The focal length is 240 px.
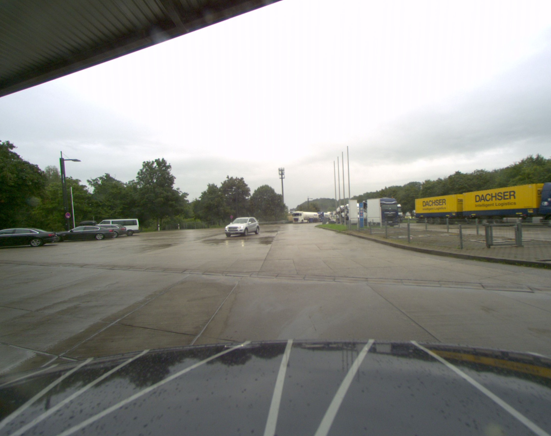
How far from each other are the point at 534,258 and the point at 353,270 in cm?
559

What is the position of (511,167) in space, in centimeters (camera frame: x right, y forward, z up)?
(4127, 3923, 882)

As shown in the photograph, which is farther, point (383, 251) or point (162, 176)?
point (162, 176)

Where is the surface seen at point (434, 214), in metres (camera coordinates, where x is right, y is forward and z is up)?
(22.72, 32.66, 0.53)

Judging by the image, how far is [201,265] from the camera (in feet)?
28.8

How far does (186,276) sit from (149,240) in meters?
17.9

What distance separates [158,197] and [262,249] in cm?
3599

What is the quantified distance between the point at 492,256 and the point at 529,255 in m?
1.04

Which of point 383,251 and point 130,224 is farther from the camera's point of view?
point 130,224

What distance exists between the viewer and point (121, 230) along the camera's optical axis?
87.2ft

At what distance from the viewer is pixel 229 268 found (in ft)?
27.0

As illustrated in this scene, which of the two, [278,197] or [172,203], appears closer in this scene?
[172,203]

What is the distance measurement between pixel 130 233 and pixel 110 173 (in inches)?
2480

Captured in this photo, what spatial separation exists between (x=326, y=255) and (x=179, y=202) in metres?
41.2

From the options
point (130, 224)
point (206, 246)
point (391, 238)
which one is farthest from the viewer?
point (130, 224)

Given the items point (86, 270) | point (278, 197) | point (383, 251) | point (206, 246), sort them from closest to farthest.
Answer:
point (86, 270), point (383, 251), point (206, 246), point (278, 197)

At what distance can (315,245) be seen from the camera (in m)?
13.5

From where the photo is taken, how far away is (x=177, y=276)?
7.39m

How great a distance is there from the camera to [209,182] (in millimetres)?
57017

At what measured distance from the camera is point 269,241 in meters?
16.7

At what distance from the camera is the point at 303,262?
28.6 ft

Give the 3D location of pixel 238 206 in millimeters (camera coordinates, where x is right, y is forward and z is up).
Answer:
(-8693, 58581, 2794)

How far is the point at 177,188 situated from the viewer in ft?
157
